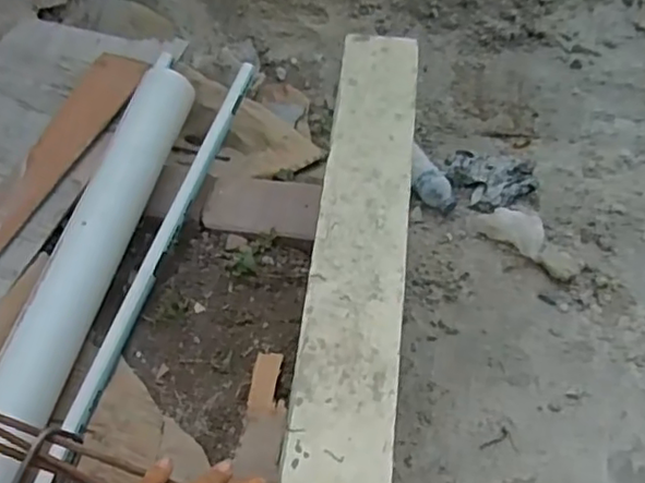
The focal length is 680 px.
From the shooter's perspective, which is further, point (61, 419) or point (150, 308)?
point (150, 308)

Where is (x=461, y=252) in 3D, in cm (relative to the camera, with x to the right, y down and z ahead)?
(24.0, 1.9, 119.7)

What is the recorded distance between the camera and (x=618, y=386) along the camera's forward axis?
3.490 feet

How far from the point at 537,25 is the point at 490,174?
1.666 feet

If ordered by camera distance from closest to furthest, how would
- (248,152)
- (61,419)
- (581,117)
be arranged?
(61,419)
(248,152)
(581,117)

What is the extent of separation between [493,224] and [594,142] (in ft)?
1.222

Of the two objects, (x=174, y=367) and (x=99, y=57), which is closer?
(x=174, y=367)

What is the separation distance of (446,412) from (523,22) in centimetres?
96.1

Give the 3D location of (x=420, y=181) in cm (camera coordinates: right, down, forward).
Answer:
(17.9, -11.0, 125.2)

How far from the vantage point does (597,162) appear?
139.3 centimetres

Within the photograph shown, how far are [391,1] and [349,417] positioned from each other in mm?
1195

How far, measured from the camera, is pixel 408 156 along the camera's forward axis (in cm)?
76.0

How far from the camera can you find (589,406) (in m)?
1.045

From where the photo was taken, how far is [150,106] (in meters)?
1.012

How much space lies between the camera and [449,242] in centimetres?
121.7

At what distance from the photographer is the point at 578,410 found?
1041mm

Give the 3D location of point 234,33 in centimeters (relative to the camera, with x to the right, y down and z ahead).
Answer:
(-19.9, -46.8, 152.2)

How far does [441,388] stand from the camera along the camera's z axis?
3.490 feet

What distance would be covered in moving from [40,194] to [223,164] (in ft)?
1.144

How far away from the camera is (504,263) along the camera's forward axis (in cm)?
117.9

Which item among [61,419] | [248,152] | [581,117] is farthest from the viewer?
[581,117]

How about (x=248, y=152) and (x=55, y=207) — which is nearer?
(x=55, y=207)

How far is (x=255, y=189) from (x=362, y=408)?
0.537m
